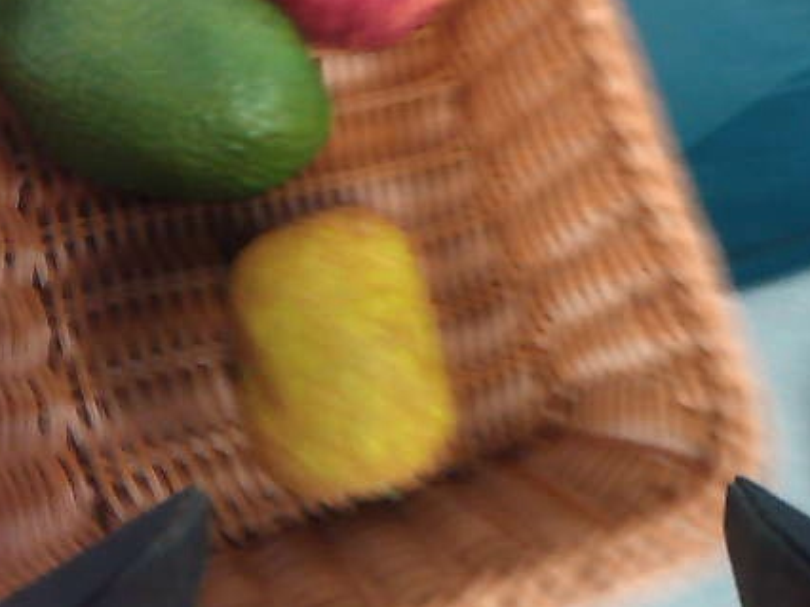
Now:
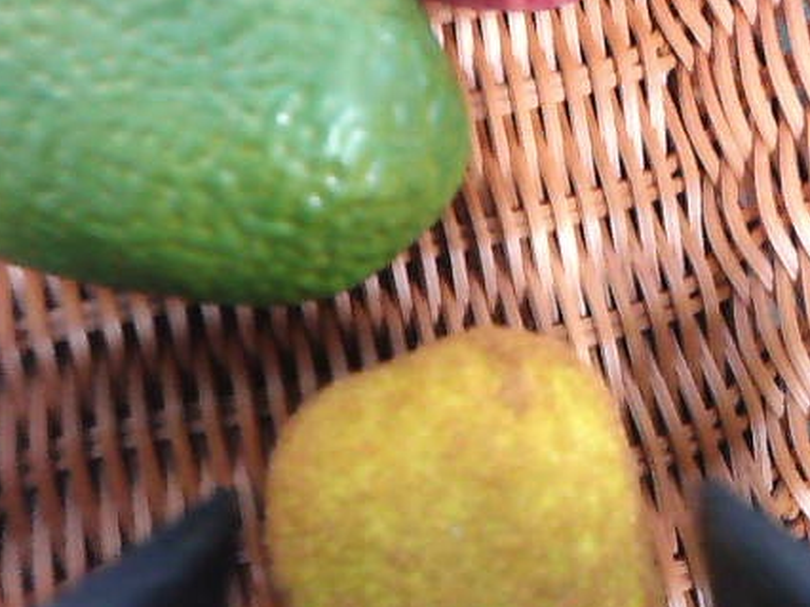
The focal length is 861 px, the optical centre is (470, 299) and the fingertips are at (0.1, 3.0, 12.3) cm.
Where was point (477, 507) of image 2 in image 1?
[339, 278]
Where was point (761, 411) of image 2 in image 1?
[507, 284]
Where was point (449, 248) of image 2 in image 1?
[321, 186]
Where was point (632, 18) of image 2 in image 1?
[425, 59]
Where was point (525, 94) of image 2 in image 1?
[363, 100]
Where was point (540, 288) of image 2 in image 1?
[376, 211]
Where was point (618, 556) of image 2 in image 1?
[409, 305]
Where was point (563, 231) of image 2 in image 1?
[389, 179]
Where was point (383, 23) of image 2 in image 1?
[284, 46]
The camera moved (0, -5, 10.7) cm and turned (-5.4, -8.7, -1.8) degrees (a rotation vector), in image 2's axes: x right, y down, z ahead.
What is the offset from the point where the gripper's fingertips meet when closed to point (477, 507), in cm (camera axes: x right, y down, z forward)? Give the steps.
In image 1: (339, 278)
Lens distortion: small
Corrected for the turn = (339, 278) rotated by (5.4, 8.7, 1.8) degrees = (472, 195)
Parallax in y = 195 - 507 = -312 px
Pixels from centre = 195 - 299 = -104 px
Depth = (focal length · move down - pixels from centre · move ahead) / parallax = (861 · (-5) - (-104) · 10.7) / (-312) = (-4305 - (-1112.8)) / (-312) = -3192.2 / (-312) = 10.2 cm
Right of the camera = (x - centre x) · depth / focal length = (477 - 470) · 10.2 / 861 = 0.1 cm
Down from the camera = (y - centre y) · depth / focal length = (507 - 299) · 10.2 / 861 = 2.5 cm
Offset = (right, down, depth) - fingertips = (0.1, 2.5, 10.2) - (0.1, 3.0, 12.3) = (0.0, -0.5, -2.1) cm
Is that point where the fingertips would close? maybe
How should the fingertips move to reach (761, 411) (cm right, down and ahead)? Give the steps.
In image 1: (507, 284)
Lens distortion: small
Corrected for the turn = (507, 284) rotated by (5.4, 8.7, 1.8) degrees = (642, 205)
Parallax in y = 205 - 411 = -206 px
Pixels from centre = 205 - 299 = -94 px
Depth = (focal length · move down - pixels from centre · move ahead) / parallax = (861 · (-5) - (-94) · 10.7) / (-206) = (-4305 - (-1005.8)) / (-206) = -3299.2 / (-206) = 16.0 cm
Right of the camera = (x - centre x) · depth / focal length = (761 - 470) · 16.0 / 861 = 5.4 cm
Down from the camera = (y - centre y) · depth / focal length = (411 - 299) · 16.0 / 861 = 2.1 cm
Offset = (right, down, depth) - fingertips = (5.4, 2.1, 16.0) - (0.1, 3.0, 12.3) = (5.3, -0.9, 3.7) cm
Is that point where the fingertips would close? no
